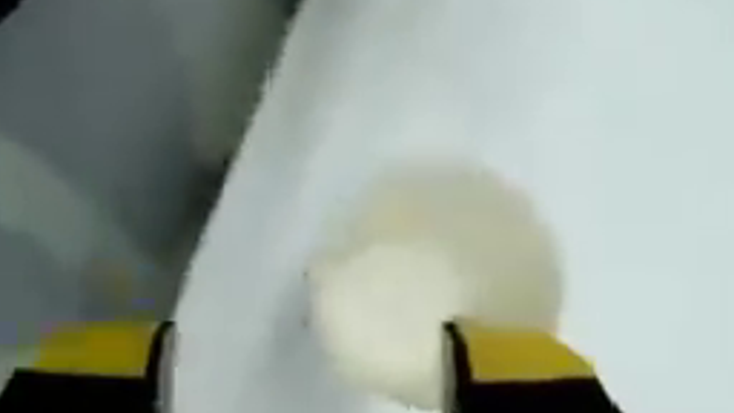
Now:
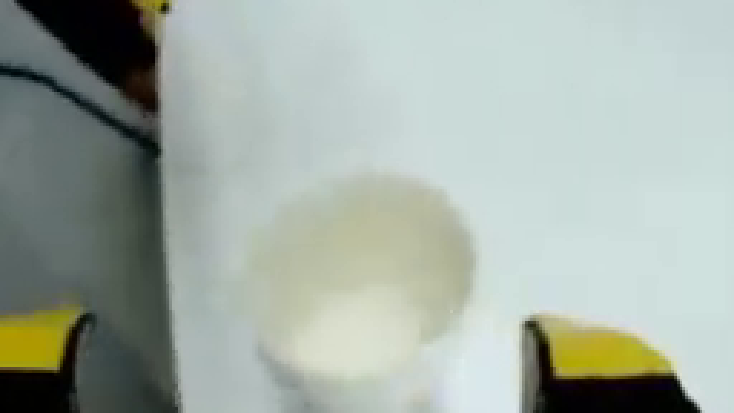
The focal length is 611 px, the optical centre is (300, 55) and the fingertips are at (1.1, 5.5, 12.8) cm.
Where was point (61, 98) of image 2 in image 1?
out of view
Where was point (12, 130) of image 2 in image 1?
out of view
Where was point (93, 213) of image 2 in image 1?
[224, 5]
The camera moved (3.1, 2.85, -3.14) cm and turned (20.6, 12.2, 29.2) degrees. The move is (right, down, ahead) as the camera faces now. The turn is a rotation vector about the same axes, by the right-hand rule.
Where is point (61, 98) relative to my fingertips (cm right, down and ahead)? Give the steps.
Match in image 1: out of view, so can't triangulate
Estimated depth ≈ 32.0 cm
Right of the camera ≈ -13.3 cm
Down from the camera ≈ 2.4 cm
Offset = (right, down, depth) − fingertips = (-13.3, 2.4, 32.0) − (1.1, 5.5, 12.8) = (-14.4, -3.1, 19.2) cm
Is that point where the fingertips would close? no
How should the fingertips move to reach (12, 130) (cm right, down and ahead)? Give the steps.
Match in image 1: out of view, so can't triangulate
Estimated depth ≈ 27.9 cm
Right of the camera ≈ -14.4 cm
Down from the camera ≈ 3.7 cm
Offset = (right, down, depth) − fingertips = (-14.4, 3.7, 27.9) − (1.1, 5.5, 12.8) = (-15.5, -1.8, 15.1) cm
Is that point where the fingertips would close? no
